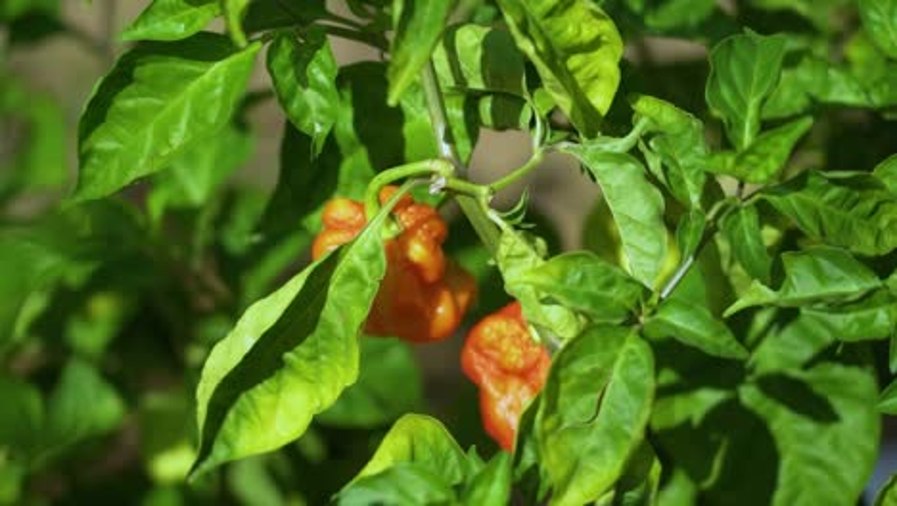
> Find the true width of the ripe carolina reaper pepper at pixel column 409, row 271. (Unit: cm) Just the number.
4
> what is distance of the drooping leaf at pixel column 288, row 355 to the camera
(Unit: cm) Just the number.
63
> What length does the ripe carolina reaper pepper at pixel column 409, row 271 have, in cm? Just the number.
5
